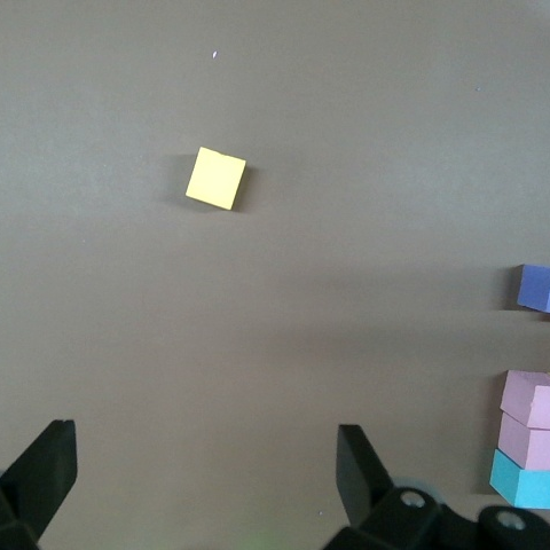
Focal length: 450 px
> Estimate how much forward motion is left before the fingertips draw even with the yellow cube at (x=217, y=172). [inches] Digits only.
15.8
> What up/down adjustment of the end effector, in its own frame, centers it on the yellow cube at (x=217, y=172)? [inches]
up by 6.3
